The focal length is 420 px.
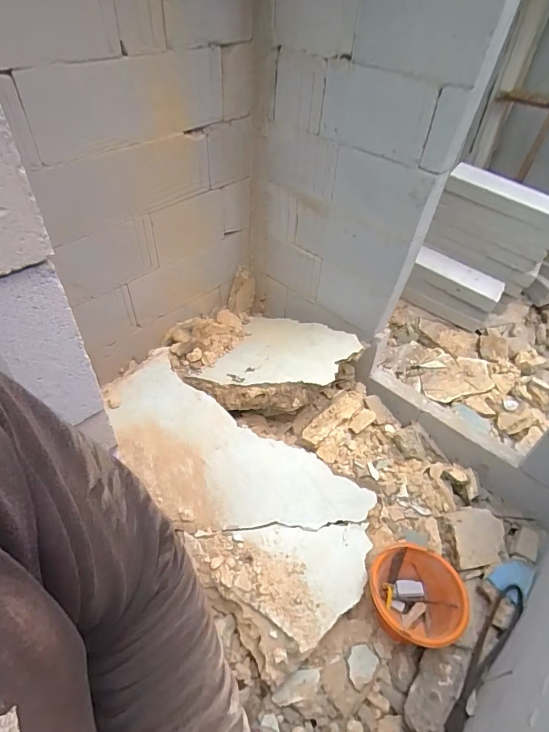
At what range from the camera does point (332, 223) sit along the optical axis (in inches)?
61.04

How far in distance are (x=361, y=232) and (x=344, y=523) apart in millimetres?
994

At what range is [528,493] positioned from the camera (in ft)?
5.00

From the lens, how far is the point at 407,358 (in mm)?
2102

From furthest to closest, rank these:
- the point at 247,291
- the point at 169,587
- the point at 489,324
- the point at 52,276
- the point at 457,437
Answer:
the point at 489,324 → the point at 247,291 → the point at 457,437 → the point at 52,276 → the point at 169,587

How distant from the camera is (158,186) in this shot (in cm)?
135.5

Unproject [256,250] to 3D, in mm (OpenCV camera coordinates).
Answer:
(-79, -506, 1818)

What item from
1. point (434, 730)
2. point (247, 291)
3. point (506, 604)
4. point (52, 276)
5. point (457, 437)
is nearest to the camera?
point (52, 276)

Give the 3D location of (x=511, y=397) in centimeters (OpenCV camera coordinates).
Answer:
(109.0, 14.3, 190.9)

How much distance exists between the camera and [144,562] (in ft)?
0.96

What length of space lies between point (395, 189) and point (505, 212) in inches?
41.87

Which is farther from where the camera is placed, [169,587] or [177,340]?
[177,340]

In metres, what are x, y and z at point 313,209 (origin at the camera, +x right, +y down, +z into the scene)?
(0.146, -0.590, 1.571)

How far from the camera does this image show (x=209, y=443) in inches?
50.58

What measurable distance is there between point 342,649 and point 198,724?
1.09 metres

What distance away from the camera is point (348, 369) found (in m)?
1.72

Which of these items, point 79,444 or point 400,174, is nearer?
point 79,444

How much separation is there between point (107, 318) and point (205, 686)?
133.8 cm

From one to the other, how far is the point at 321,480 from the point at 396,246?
2.678 ft

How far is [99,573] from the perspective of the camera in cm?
25.3

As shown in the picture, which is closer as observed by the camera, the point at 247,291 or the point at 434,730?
the point at 434,730

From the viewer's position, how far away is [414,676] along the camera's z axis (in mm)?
1136

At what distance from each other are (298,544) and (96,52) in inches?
55.39
